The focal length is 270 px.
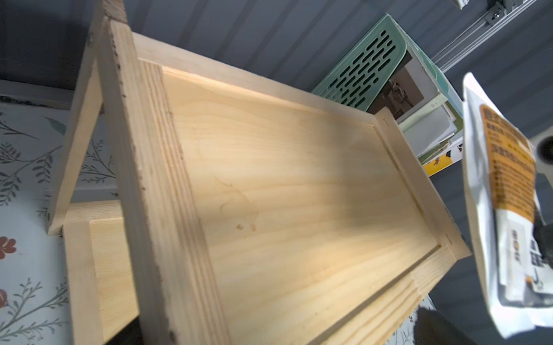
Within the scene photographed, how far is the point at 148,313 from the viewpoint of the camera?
0.272 feet

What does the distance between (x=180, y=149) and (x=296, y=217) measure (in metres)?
0.078

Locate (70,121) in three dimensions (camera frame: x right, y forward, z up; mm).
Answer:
(-118, 158, 27)

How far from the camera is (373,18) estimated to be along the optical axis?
1.507ft

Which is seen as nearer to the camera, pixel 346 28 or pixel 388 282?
pixel 388 282

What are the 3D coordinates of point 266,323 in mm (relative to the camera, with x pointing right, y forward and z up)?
(-4, 115, -61)

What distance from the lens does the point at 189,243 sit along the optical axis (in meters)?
0.091

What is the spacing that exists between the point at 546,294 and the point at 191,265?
18.0cm

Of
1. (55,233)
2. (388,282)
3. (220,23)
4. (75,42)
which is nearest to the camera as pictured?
(388,282)

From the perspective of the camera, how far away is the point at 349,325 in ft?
0.456

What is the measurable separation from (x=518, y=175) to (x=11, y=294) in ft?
1.193

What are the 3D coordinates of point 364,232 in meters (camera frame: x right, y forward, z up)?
(0.065, 0.194, -0.041)

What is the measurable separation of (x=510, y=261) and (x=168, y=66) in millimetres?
185

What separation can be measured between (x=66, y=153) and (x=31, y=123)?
17.6cm

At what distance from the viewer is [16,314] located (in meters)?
0.216

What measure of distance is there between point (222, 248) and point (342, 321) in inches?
2.96

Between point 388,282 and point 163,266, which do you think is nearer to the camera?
point 163,266

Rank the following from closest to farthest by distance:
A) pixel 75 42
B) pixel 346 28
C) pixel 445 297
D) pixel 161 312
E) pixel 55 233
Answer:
pixel 161 312 → pixel 55 233 → pixel 75 42 → pixel 346 28 → pixel 445 297

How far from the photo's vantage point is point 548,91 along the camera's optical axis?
53.9 centimetres

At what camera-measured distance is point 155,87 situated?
0.113 meters

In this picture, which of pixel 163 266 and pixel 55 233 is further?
pixel 55 233

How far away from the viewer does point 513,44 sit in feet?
1.889

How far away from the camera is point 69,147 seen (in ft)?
0.533
